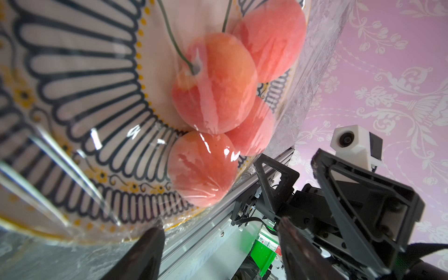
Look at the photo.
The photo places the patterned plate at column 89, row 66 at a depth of 2.4 inches.
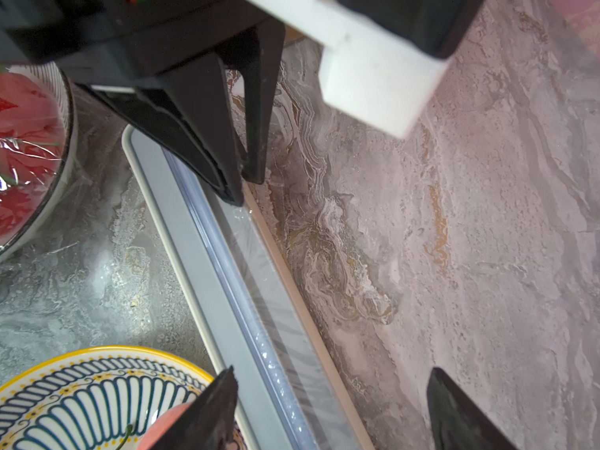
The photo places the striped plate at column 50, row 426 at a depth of 6.8 inches.
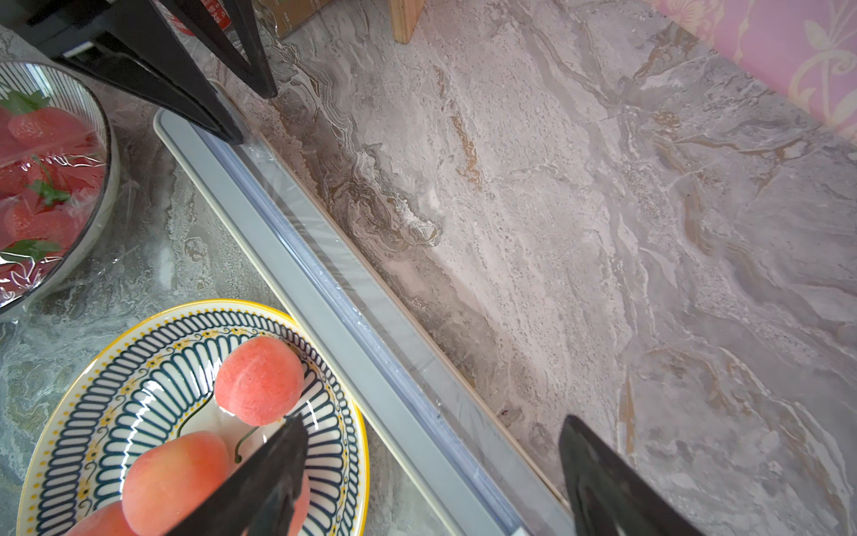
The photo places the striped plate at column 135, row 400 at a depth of 8.3 inches.
